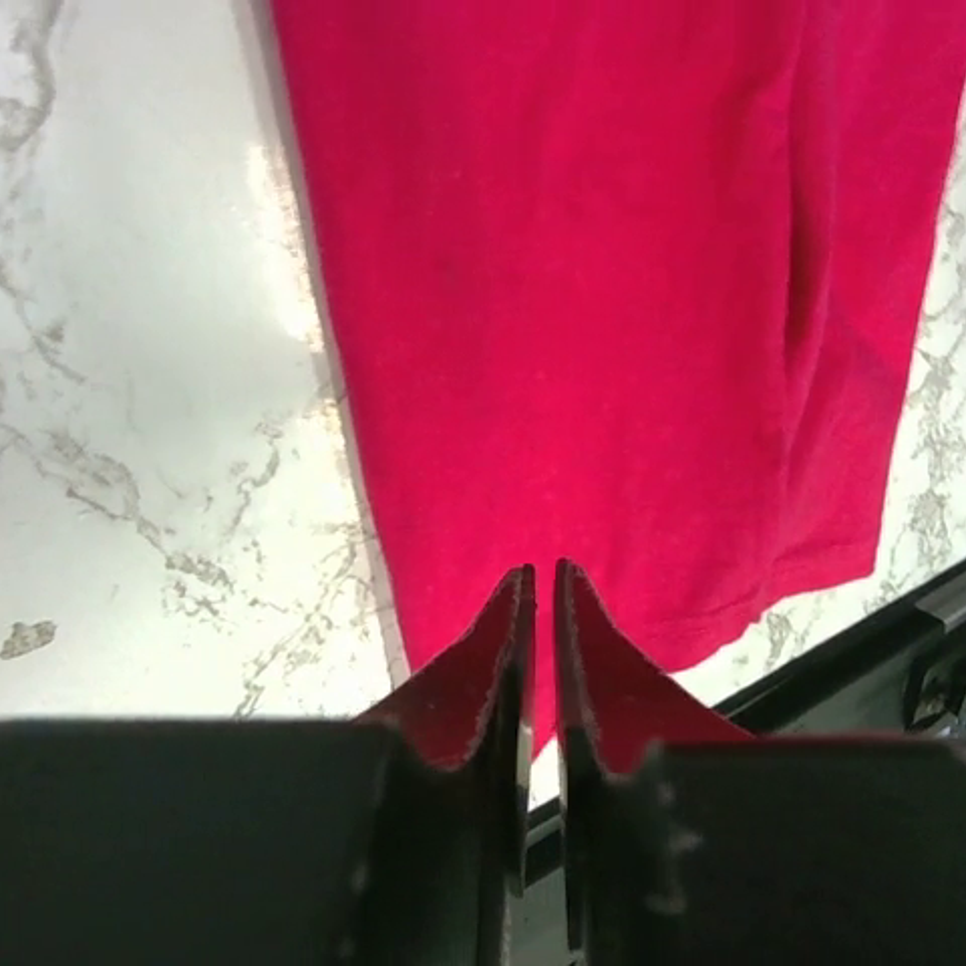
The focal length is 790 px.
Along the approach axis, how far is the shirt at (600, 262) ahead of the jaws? 8.9 cm
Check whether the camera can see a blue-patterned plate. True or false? False
